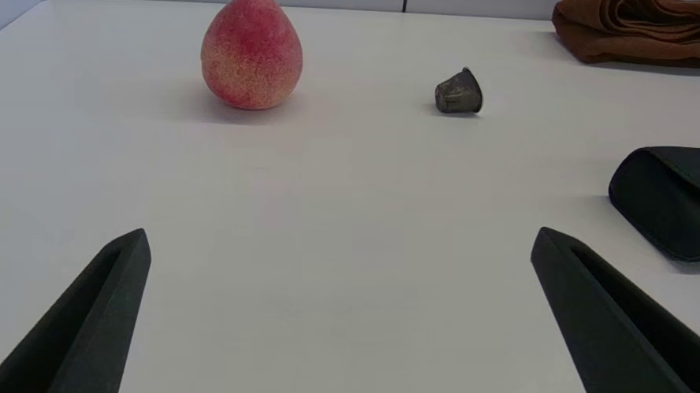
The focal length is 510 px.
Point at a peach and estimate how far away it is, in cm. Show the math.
Position in the image: (251, 50)
Edges: (225, 6), (274, 105)
Size in the image = √((274 - 225)² + (105 - 6)²) = 110 px
Real size ≈ 7.4 cm
Distance = focal length · real size / size in the image = 510 · 7.4 / 110 = 34.3 cm
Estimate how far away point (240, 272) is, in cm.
25.7
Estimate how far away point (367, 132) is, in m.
0.370
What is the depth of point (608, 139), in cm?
37.6
